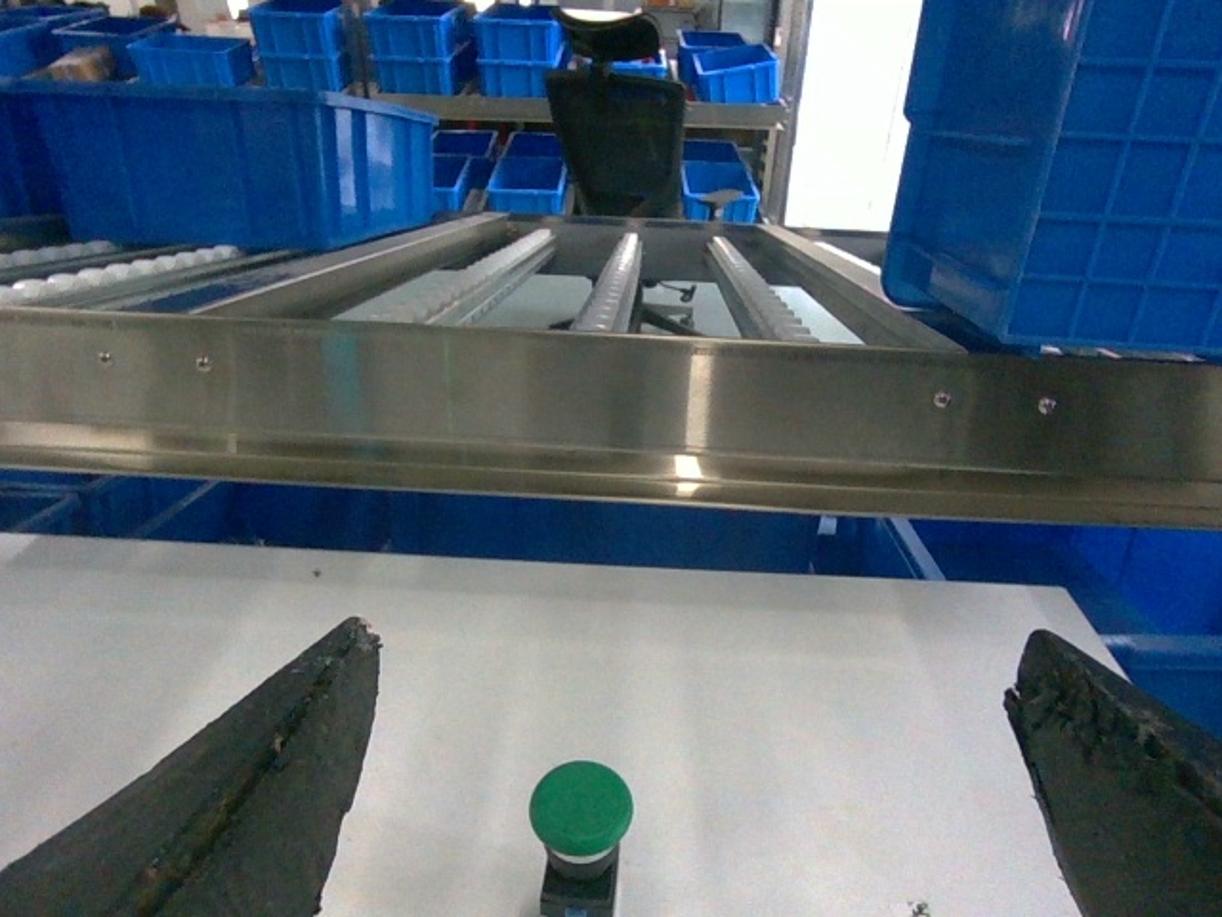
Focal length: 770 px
If you kept only the pixel columns with index below width / 2, would the blue bin @ x=333, y=170 still be visible?
yes
Pushing the blue bin @ x=333, y=170 from its left side in the image, would it travel toward the middle or the edge of the photo?
the middle
